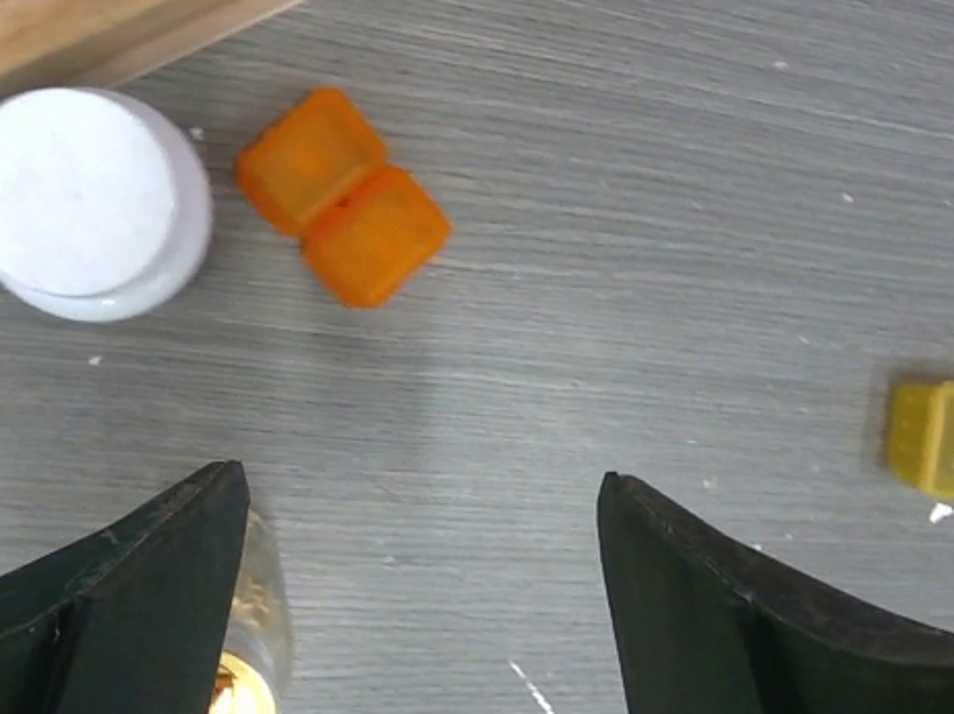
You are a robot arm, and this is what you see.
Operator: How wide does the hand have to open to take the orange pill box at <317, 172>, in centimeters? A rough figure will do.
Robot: 3 centimeters
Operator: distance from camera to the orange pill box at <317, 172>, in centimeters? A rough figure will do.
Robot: 22 centimeters
